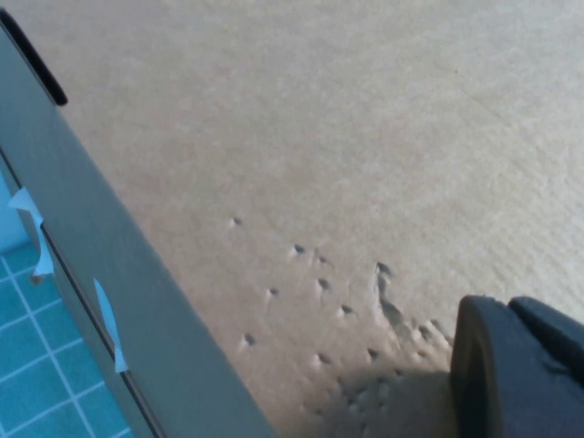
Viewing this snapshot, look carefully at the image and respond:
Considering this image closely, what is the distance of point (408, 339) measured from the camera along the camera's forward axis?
12.3 cm

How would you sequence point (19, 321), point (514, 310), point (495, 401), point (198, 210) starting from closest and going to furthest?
point (495, 401), point (514, 310), point (198, 210), point (19, 321)

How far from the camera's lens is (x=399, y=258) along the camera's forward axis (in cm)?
13.5

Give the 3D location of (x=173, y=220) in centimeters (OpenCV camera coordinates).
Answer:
(-2.7, -0.1, 13.4)

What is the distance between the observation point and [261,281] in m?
0.127

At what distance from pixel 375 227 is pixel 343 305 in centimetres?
2.4

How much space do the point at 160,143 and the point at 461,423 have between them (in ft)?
0.324

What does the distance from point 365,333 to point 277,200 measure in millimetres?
41

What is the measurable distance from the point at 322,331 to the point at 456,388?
0.098 ft

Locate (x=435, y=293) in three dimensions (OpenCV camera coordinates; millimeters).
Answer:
(35, 16, 131)

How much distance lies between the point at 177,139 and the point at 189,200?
2.1cm

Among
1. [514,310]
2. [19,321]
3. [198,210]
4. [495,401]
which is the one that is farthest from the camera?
[19,321]

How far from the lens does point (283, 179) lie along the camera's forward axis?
0.476ft

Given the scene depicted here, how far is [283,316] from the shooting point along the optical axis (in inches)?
4.83

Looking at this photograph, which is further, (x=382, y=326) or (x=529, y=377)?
(x=382, y=326)

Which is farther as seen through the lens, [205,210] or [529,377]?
[205,210]

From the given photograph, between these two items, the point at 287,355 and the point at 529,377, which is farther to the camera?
the point at 287,355

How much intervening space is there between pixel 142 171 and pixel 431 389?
0.086 meters

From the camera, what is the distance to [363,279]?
0.131m

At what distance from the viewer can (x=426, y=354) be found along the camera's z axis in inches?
4.79

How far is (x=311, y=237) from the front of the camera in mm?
136

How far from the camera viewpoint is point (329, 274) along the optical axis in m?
0.130

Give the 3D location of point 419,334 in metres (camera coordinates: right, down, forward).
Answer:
(0.030, 0.024, 0.124)
